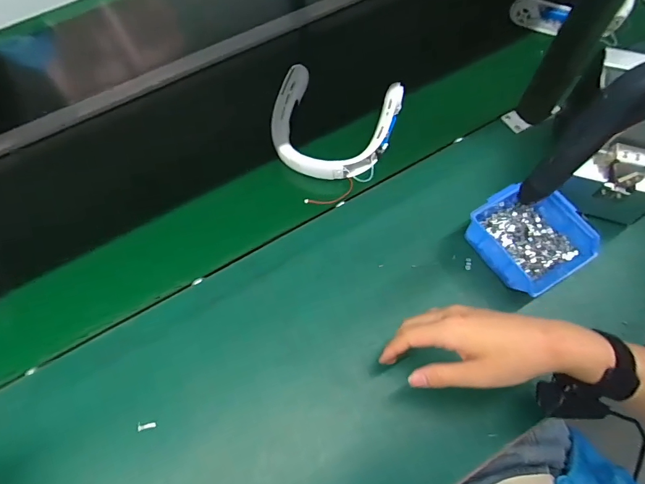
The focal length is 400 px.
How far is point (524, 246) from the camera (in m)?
0.521
